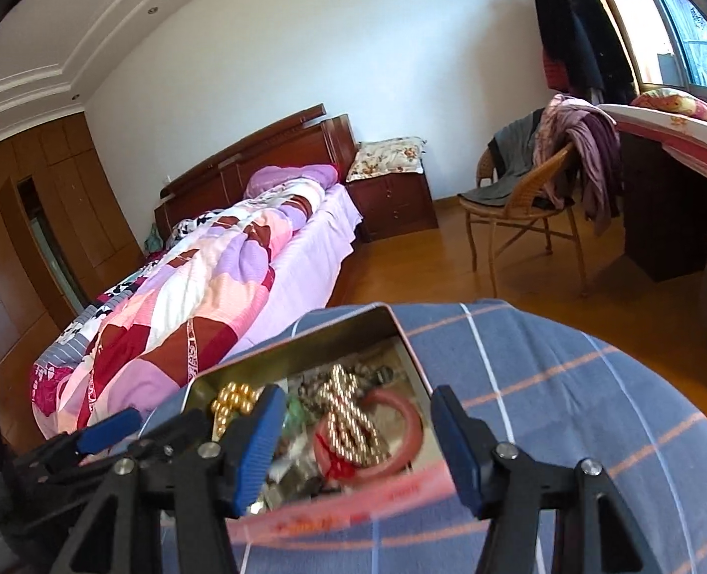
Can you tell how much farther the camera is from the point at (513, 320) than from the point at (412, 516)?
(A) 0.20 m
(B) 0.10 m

B

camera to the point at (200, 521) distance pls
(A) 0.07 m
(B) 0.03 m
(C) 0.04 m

C

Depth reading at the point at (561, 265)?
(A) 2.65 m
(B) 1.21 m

B

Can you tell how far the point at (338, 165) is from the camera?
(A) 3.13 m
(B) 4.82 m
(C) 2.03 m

C

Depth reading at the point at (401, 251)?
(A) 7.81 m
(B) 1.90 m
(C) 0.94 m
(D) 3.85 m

B

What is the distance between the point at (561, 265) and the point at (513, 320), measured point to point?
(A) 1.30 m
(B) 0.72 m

A

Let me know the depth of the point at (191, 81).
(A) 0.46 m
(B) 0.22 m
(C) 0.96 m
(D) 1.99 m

D

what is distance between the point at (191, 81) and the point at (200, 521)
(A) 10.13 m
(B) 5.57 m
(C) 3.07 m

C

